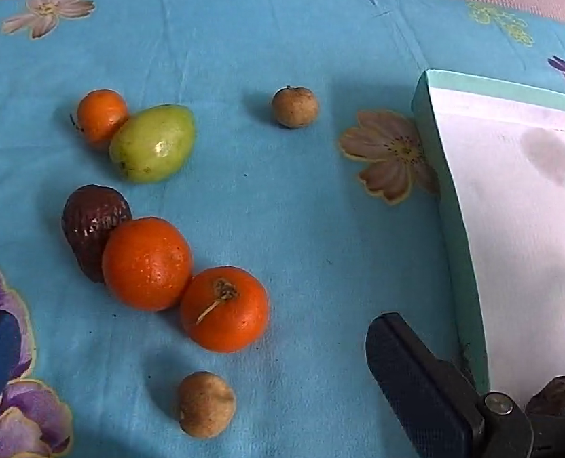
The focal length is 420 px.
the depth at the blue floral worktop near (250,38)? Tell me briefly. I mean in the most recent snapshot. Looks like 27.7 cm.
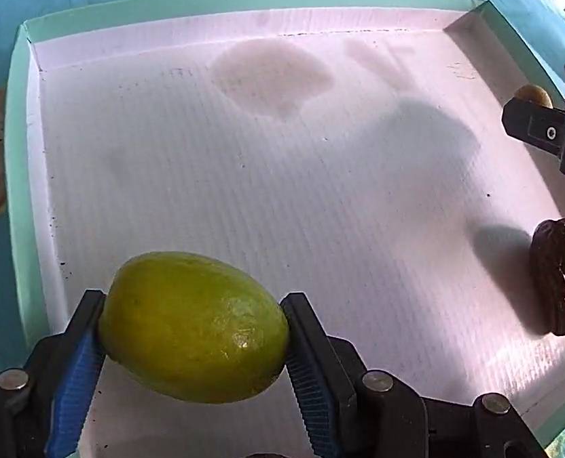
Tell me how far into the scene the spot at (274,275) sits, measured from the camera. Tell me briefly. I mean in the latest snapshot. Maybe 15.1 cm.
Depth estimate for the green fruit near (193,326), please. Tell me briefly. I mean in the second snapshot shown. Somewhere near 9.2 cm.
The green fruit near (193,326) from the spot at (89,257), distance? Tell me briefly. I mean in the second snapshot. 6.5 cm
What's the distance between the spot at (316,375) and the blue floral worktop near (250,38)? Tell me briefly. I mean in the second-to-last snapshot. I'd say 22.8 cm.
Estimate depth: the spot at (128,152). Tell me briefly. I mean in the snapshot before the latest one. Somewhere near 18.9 cm.
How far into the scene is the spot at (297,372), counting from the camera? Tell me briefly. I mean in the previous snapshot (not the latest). Close to 16.7 cm.
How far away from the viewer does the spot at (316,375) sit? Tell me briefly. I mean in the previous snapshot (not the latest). The camera is 16.7 cm from the spot at (316,375).
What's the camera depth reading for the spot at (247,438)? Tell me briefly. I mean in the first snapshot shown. It's 15.1 cm away.
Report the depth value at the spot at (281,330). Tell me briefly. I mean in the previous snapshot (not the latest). Its depth is about 17.6 cm.
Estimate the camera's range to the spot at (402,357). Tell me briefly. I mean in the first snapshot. 9.4 cm or so.
